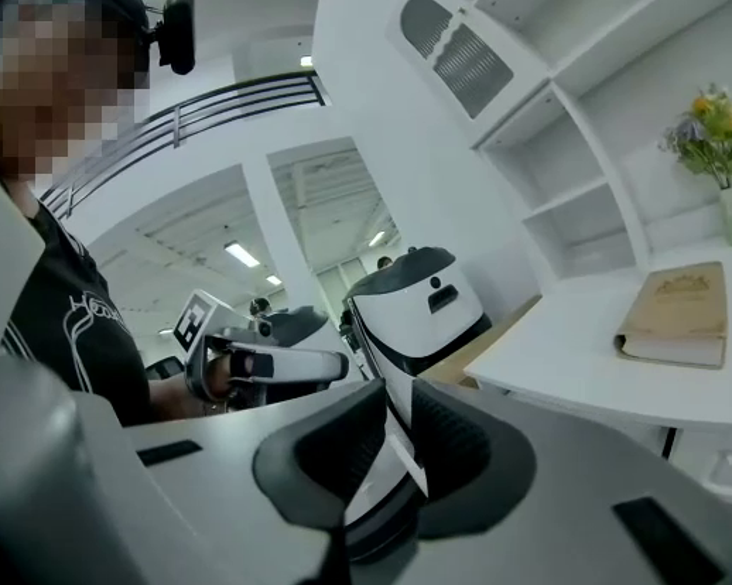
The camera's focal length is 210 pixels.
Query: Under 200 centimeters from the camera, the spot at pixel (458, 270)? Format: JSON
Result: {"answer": true}
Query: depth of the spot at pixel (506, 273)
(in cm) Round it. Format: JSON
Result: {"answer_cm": 92}
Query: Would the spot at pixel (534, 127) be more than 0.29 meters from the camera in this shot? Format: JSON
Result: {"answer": true}
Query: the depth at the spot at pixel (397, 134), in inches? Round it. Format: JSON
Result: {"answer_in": 47}
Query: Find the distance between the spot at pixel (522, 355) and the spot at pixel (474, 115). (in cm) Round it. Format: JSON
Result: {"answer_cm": 67}
